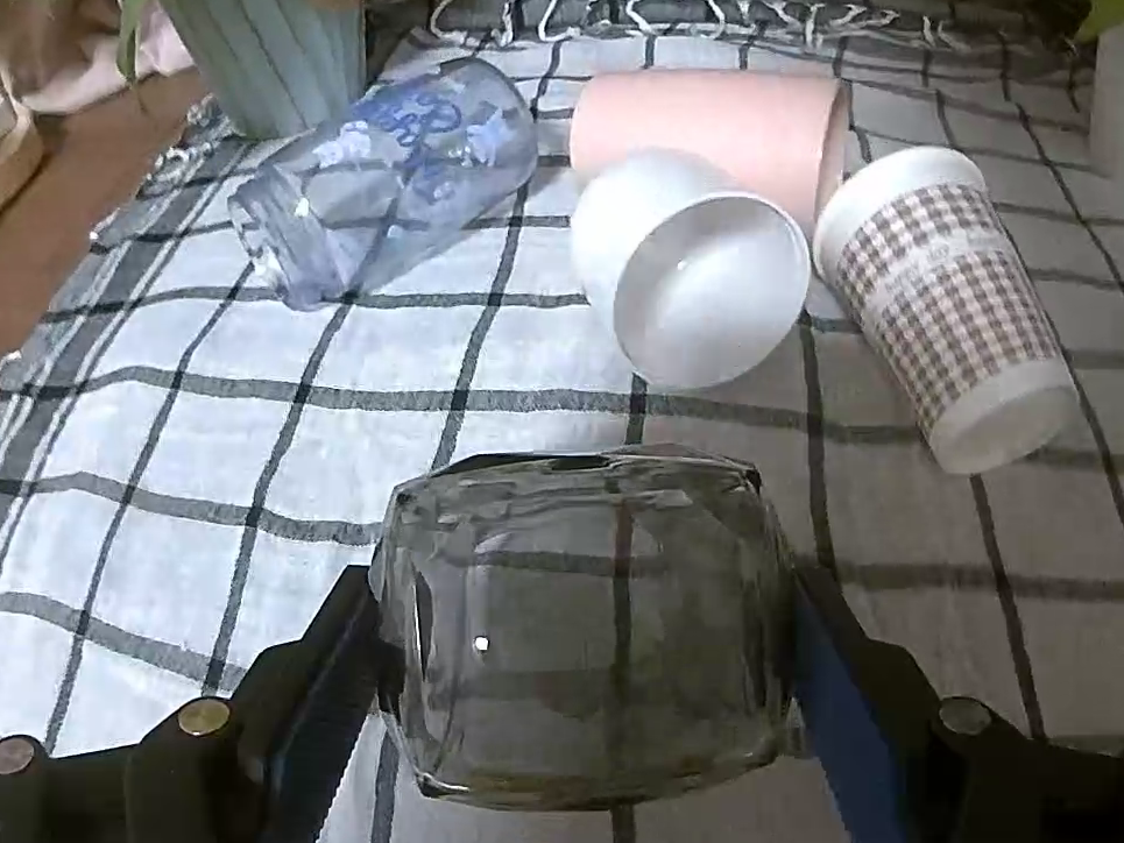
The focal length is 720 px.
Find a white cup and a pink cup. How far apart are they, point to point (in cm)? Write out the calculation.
White cup: at (690, 267), depth ≈ 20.7 cm
Pink cup: at (773, 135), depth ≈ 23.8 cm
Difference in the image plane ≈ 6.6 cm
Depth difference = 23.8 − 20.7 = 3.1 cm
Distance = √(difference in the image plane² + depth difference²) = √(6.6² + 3.1²) = 7.3 cm
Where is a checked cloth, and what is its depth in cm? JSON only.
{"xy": [171, 472], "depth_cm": 22.7}
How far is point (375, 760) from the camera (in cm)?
16.3
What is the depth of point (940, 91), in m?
0.387
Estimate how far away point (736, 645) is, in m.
0.097
